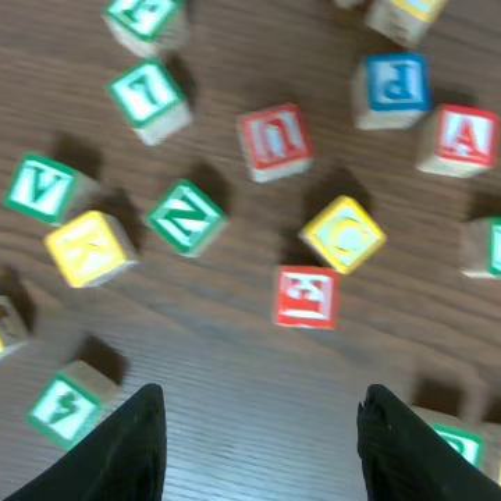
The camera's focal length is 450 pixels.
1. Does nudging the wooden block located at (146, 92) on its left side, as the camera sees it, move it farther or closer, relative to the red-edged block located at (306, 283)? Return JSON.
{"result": "closer"}
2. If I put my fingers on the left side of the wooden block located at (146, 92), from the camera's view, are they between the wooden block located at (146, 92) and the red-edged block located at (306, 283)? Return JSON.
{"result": "no"}
